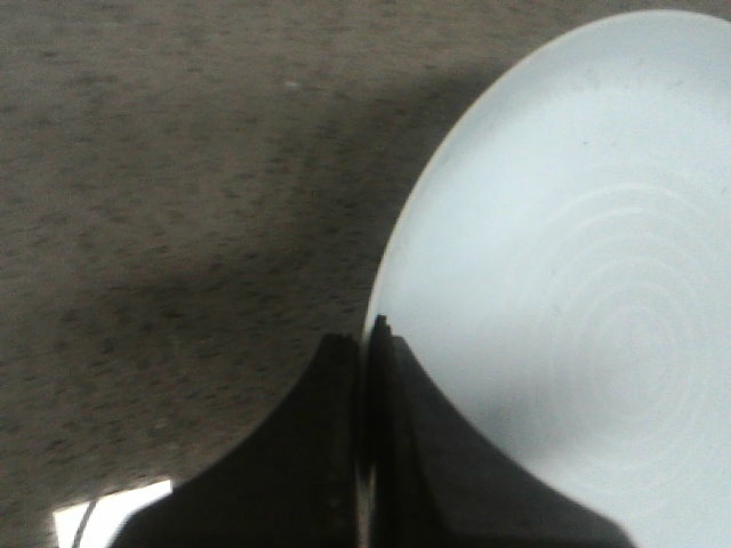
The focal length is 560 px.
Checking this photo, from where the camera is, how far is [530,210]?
6.68 inches

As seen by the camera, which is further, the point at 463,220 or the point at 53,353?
the point at 53,353

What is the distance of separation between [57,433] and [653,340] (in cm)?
20.4

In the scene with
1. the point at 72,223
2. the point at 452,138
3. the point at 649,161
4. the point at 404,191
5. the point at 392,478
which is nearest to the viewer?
the point at 392,478

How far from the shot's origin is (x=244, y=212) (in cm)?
22.2

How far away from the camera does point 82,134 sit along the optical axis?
213mm

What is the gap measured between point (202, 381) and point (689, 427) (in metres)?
0.170

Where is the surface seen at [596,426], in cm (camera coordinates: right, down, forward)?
(7.3, 5.6, 17.9)

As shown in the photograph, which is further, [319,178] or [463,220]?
[319,178]

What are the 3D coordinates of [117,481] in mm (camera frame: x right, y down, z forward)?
(-88, 82, 198)

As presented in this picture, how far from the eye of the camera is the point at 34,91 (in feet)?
0.693

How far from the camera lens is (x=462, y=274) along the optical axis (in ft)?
0.532

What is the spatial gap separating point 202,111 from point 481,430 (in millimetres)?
158

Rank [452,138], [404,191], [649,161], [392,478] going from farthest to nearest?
[404,191] → [649,161] → [452,138] → [392,478]

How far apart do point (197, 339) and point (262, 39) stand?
0.411ft

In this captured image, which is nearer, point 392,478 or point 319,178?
point 392,478

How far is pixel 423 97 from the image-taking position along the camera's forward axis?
24.7cm

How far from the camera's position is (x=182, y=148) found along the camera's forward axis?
220mm

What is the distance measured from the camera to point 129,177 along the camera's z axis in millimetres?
214

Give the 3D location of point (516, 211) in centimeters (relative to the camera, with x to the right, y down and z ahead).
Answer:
(4.5, -1.1, 16.8)

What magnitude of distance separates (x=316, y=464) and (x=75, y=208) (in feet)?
0.574

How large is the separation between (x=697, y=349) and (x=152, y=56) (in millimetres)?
226

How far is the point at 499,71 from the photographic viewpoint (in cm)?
25.8
